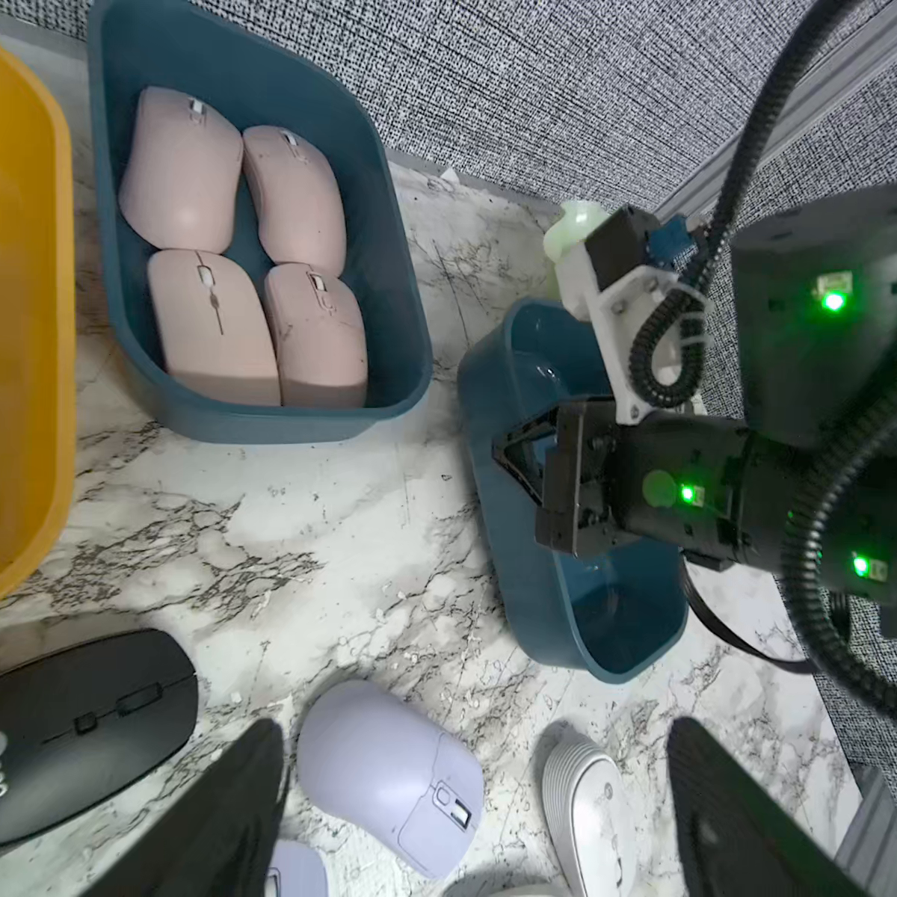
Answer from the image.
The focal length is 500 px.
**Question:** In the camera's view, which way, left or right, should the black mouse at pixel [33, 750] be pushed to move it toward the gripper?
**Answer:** Right

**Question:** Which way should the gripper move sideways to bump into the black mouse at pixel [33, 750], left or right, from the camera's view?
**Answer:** Left

